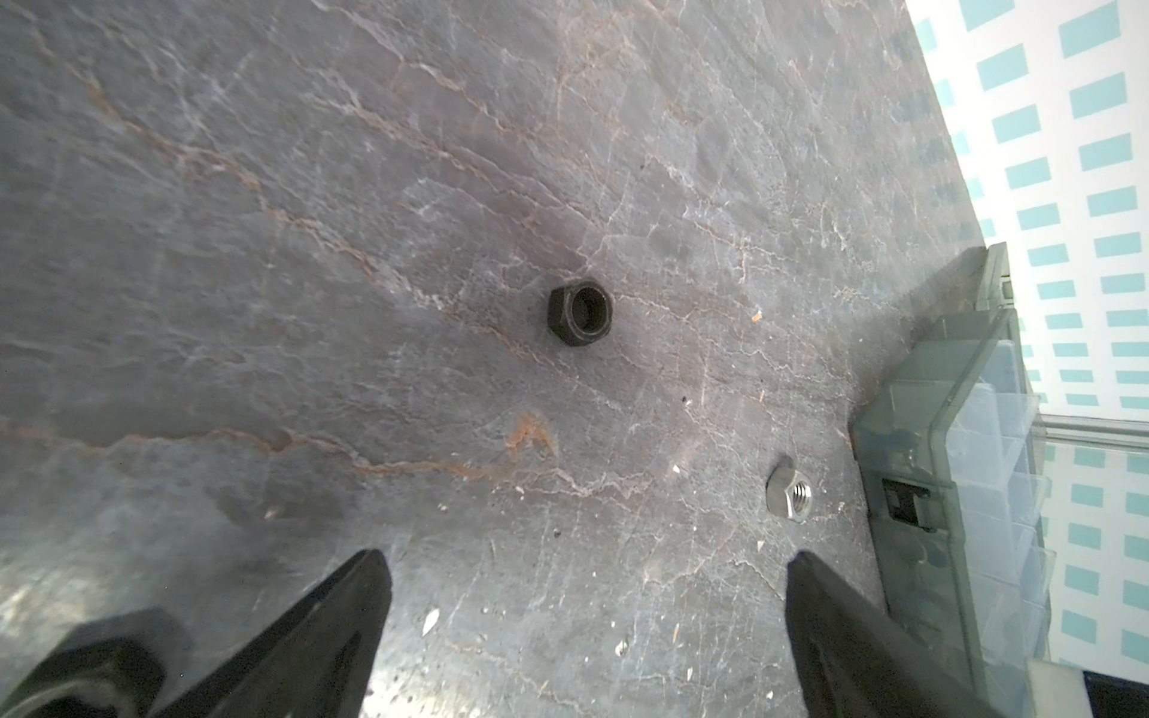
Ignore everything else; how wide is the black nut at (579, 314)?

Somewhere near 0.023 m.

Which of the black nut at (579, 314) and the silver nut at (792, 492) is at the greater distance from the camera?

The silver nut is farther.

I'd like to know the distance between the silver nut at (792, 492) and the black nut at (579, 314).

It's about 0.151 m.

